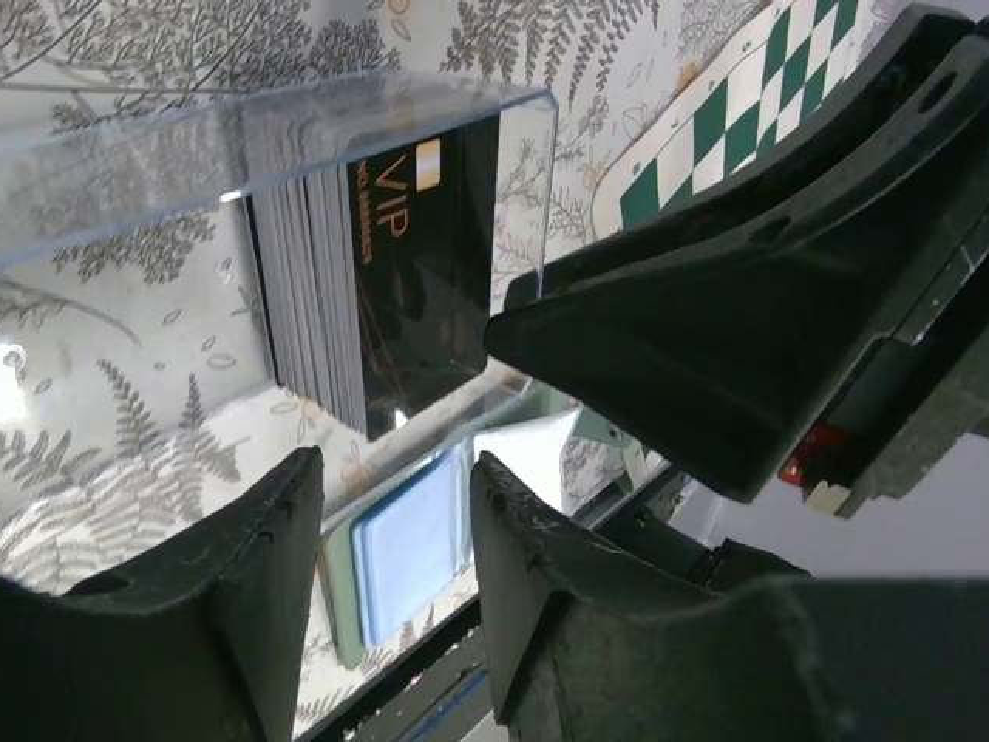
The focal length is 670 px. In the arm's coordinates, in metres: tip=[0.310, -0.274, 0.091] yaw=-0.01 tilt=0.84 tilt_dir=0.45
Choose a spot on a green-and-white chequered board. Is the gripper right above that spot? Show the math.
Green-and-white chequered board: at (773, 73)
Spot straight below the gripper: (205, 344)
Offset right in the picture ≈ 0.398 m
Offset up in the picture ≈ 0.049 m
Picture right, in the arm's axes = (cos(yaw), sin(yaw)) = (cos(-0.01), sin(-0.01)) = (1.000, -0.010)
Picture up, in the arm's axes = (-sin(yaw), cos(yaw)) = (0.010, 1.000)
Move = offset right × picture right + offset up × picture up = 0.398 × (1.000, -0.010) + 0.049 × (0.010, 1.000) = (0.398, 0.045) m
Goal = tip + move = (0.310, -0.274) + (0.398, 0.045) = (0.708, -0.229) m
Length of the move = √(0.398² + 0.045²) = 0.401 m
Lined up (within 0.02 m)? 0.401 ≥ 0.02, so no
